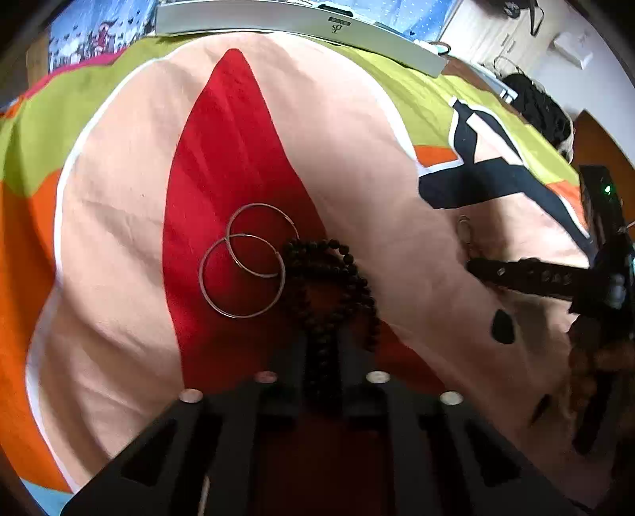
Give me the depth of pixel [437, 176]. A rough figure will do. Tell me briefly.
The distance between the lens and pixel [437, 176] is 0.19 m.
Does pixel [503, 258] lie farther from the camera than pixel [293, 120]?
yes
Along the viewing direction, how far away is pixel [191, 368]? A rough figure will do. Tell me briefly.
The depth at pixel [191, 368] is 0.09 m.
How far does pixel [229, 398] lie from the point of view of this shot? A rough figure will do. Tell me briefly.
The picture puts pixel [229, 398] at a depth of 0.07 m.
Is pixel [426, 232] more distant from the camera than 0.091 m?
yes
From the camera, how far is pixel [373, 141]? A rough figure will do. Tell me briefly.
Pixel [373, 141] lies at roughly 0.17 m from the camera.
I need the actual distance from pixel [373, 141] to pixel [191, 368], not the on-screen one. A rough figure will do. Tell me briefly.
The distance separating pixel [373, 141] and pixel [191, 368] is roughly 0.20 m.
